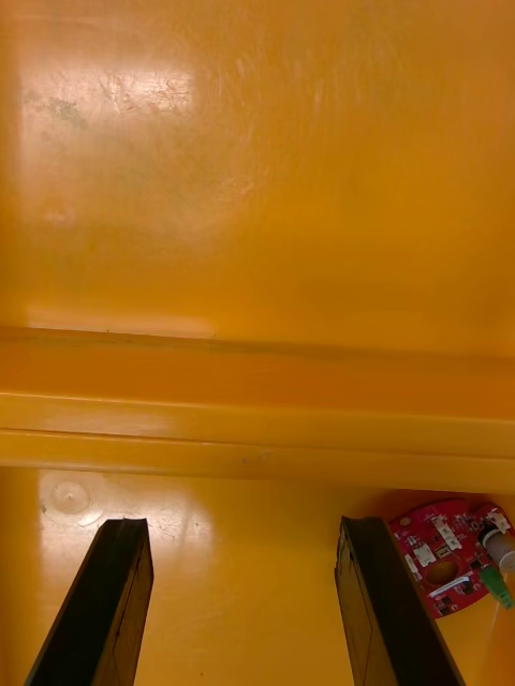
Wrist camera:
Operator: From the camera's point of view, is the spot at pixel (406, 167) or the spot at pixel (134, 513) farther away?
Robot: The spot at pixel (134, 513).
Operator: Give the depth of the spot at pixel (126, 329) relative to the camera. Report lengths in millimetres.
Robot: 208 mm.
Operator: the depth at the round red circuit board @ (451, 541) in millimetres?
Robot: 216 mm.
